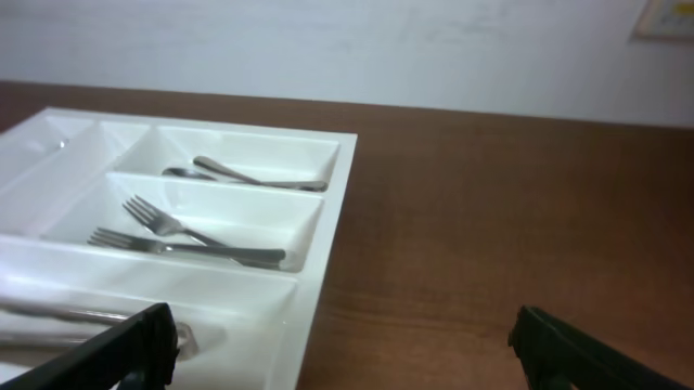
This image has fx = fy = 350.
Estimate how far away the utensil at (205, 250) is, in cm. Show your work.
Real size ≈ 19.7 cm
Endpoints: (91, 237), (282, 259)
Size in the image = sqrt((282 - 91)^2 + (259 - 237)^2) = 192 px
Depth = focal length * real size / size in the image = 350 * 19.7 / 192 = 35.9 cm
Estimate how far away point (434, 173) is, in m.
0.464
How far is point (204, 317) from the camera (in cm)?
30.1
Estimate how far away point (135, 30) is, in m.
0.601
